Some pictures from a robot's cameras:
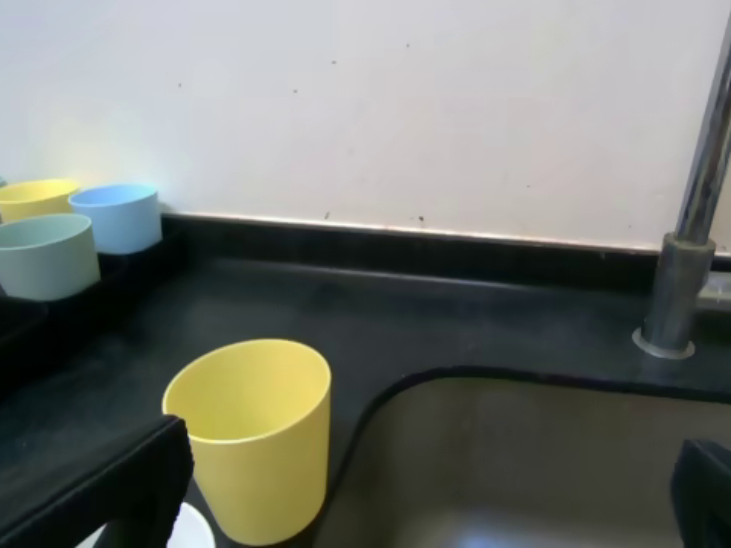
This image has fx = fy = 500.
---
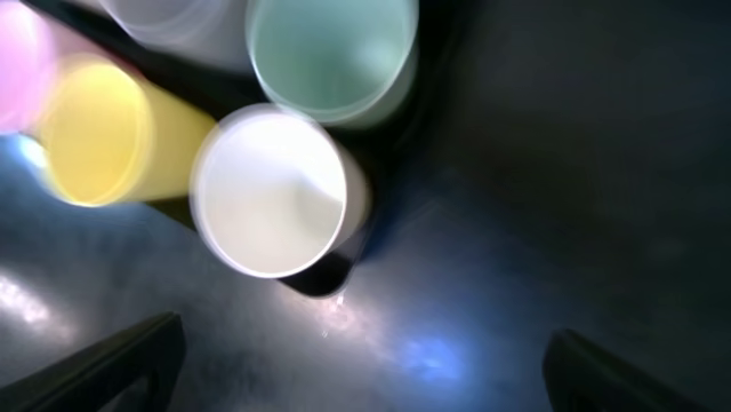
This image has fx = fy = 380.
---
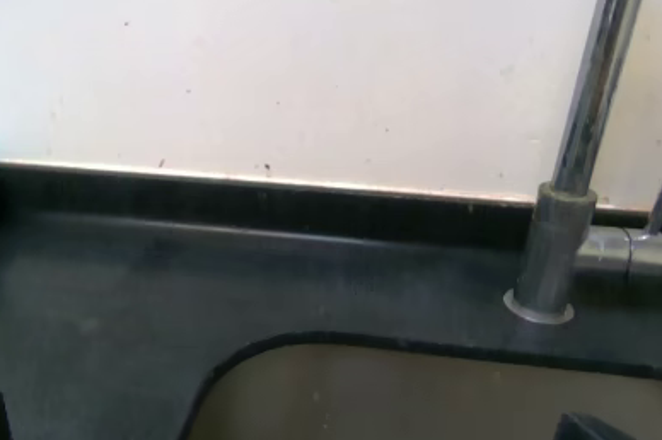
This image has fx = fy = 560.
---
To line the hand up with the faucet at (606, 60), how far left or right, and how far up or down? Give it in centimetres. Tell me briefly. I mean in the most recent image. 18.5 cm to the right and 1.2 cm up, then it's aligned.
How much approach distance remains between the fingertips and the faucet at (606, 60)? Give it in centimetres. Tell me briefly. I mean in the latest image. That'd be 26.5 cm.
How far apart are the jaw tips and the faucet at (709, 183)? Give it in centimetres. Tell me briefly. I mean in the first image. About 31.9 cm from the faucet at (709, 183).
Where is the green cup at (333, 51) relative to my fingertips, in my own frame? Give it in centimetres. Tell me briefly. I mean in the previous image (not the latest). 2.2 cm to the left, 5.4 cm up and 16.9 cm forward to get there.
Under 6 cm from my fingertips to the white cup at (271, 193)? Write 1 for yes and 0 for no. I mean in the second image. 0
